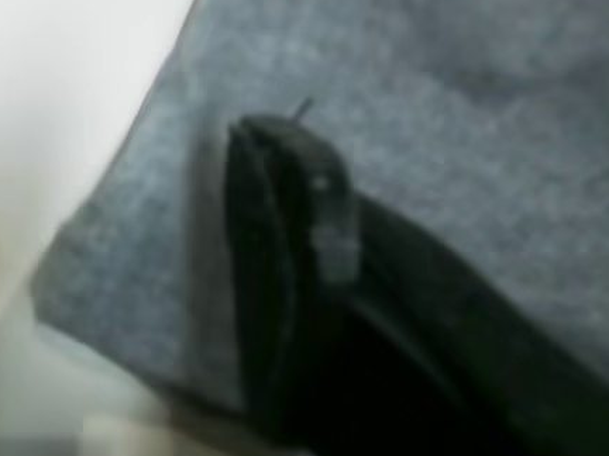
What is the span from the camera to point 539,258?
15.3 centimetres

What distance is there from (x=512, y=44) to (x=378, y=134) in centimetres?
2.8

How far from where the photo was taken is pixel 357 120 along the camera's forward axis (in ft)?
0.46

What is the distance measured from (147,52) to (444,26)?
52mm

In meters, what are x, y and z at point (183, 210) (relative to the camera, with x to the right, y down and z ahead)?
(-0.021, -0.003, 0.134)

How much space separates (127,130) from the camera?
0.471 ft

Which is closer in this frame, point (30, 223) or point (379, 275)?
point (379, 275)

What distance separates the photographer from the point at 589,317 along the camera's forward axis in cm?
15.6

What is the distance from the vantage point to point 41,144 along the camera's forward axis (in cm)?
13.6

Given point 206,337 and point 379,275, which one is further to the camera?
point 206,337

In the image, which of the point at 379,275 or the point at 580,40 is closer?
the point at 379,275

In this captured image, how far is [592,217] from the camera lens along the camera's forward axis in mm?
156

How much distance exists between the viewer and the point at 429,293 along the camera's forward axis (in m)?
0.08

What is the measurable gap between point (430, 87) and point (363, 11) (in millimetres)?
18

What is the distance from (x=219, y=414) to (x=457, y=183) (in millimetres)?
63

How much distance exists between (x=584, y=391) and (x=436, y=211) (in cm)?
7.8

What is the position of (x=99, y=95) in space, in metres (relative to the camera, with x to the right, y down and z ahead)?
(-0.038, -0.025, 0.140)

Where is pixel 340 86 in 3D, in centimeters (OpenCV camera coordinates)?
(0.5, -2.4, 13.8)

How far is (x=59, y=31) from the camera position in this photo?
0.445ft

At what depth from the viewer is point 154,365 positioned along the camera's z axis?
0.14 metres

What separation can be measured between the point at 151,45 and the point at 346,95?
0.04 m
